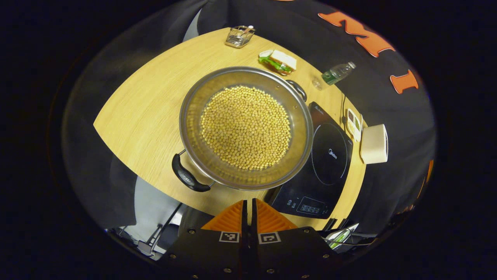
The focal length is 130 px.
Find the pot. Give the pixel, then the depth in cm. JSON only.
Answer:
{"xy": [246, 128], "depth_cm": 26.6}

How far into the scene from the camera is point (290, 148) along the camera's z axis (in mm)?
269

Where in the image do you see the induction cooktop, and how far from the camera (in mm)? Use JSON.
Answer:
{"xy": [322, 163], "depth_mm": 273}

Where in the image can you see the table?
(135, 116)

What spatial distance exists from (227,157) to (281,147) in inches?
4.86

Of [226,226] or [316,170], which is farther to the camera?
[316,170]

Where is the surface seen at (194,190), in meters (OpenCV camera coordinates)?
(-0.085, 0.088, 0.167)

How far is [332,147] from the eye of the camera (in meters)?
0.293

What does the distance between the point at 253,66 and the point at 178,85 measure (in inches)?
10.13

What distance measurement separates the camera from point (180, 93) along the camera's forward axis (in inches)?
9.93

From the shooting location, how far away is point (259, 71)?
0.790ft

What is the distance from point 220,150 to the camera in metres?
0.247

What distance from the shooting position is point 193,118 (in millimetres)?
223

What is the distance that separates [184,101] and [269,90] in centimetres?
20.0

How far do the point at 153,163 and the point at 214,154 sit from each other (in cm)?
14.7

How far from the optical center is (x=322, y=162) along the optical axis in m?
0.273

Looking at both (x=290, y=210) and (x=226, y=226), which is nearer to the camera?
(x=226, y=226)

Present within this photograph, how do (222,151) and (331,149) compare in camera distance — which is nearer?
(222,151)

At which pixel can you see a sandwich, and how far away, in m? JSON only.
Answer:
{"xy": [278, 61], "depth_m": 0.328}

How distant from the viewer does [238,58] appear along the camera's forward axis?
13.11 inches

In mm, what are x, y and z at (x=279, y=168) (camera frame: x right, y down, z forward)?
(66, 64, 246)
